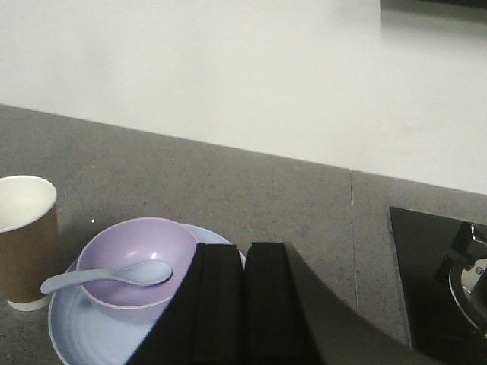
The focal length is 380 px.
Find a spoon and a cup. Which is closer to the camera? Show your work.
Spoon: at (146, 273), depth ≈ 45.5 cm
Cup: at (29, 251), depth ≈ 37.1 cm
Depths: 37.1 < 45.5
Answer: cup
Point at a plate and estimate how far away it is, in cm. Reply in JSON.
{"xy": [87, 338], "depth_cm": 39.0}
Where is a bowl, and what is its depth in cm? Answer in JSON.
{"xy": [138, 239], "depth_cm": 46.9}
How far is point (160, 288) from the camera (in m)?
0.44
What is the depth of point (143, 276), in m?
0.45
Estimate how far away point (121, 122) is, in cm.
78.0
